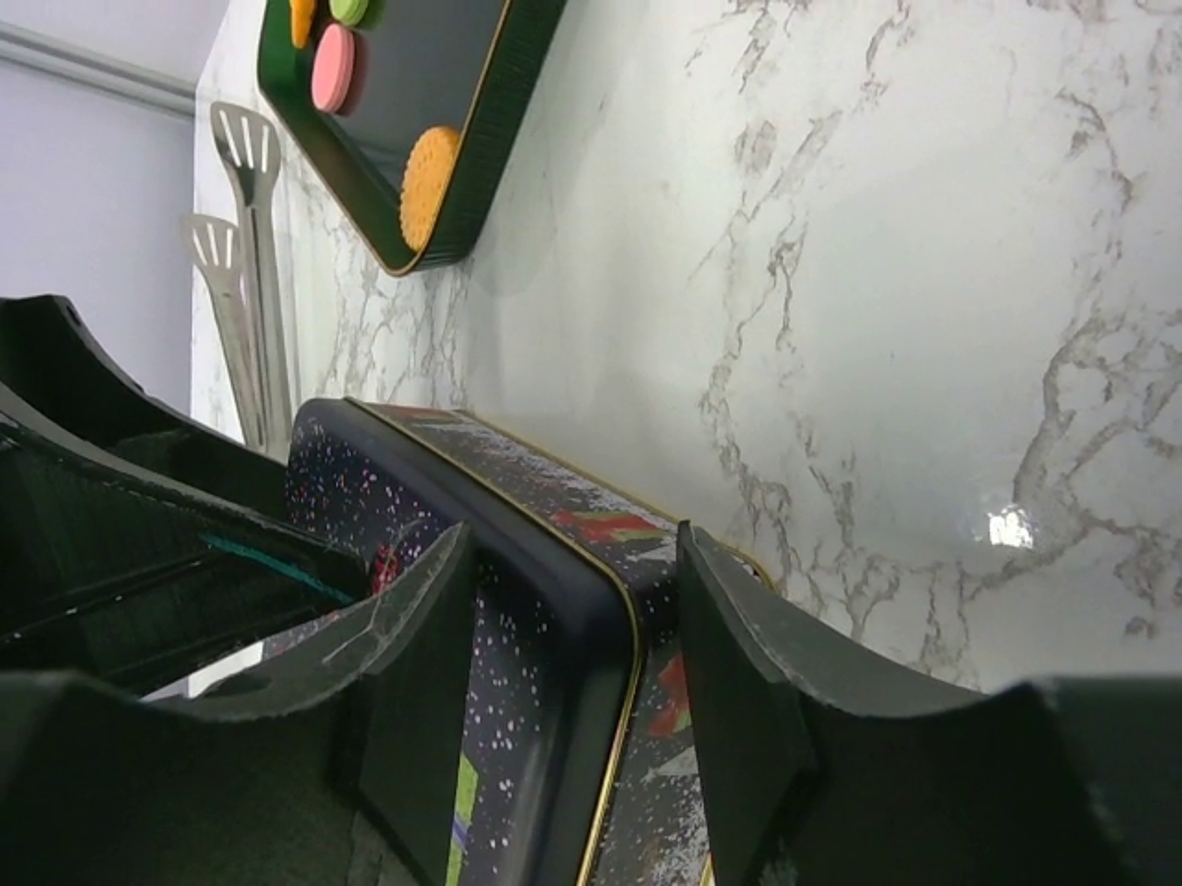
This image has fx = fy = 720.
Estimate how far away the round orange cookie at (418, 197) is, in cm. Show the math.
Physical size: about 4.6 cm
Opposite edges: (404, 238), (443, 127)
Apparent size = sqrt((443 - 404)^2 + (238 - 127)^2) = 118 px
Depth = focal length * physical size / apparent size = 720 * 4.6 / 118 = 28.1 cm
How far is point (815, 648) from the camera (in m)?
0.08
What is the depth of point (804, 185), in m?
0.16
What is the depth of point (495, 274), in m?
0.27
